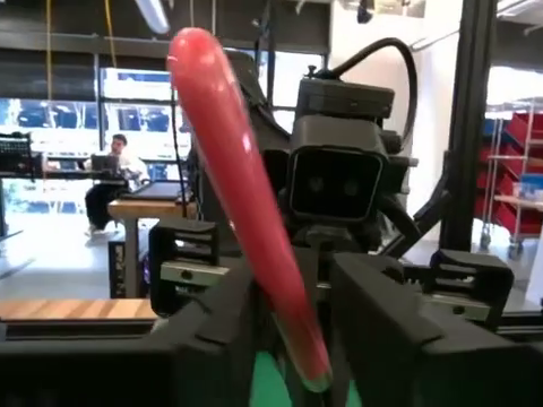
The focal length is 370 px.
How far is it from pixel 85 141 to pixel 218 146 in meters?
4.631

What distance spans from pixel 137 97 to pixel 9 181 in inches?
64.36

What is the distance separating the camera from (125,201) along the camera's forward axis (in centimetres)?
188.5

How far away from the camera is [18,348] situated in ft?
0.113

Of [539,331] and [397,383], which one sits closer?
[397,383]

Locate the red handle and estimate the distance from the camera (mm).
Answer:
[286,322], 87 mm

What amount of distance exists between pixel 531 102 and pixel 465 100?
4.206m

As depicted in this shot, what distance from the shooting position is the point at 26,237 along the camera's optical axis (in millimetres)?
3881

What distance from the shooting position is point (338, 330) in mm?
96

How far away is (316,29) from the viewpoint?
434.5 centimetres

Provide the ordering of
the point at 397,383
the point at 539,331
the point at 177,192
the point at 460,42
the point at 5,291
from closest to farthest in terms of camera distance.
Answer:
the point at 397,383 → the point at 460,42 → the point at 539,331 → the point at 177,192 → the point at 5,291

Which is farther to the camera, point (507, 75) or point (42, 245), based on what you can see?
point (507, 75)

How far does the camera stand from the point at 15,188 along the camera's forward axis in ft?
12.607

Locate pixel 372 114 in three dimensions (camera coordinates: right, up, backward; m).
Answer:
(0.064, 0.056, -0.233)

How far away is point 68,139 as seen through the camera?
4086 mm

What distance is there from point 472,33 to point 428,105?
393.1 centimetres

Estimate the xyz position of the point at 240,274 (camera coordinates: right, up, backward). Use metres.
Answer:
(-0.008, -0.017, -0.090)

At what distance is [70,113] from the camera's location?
4092 millimetres
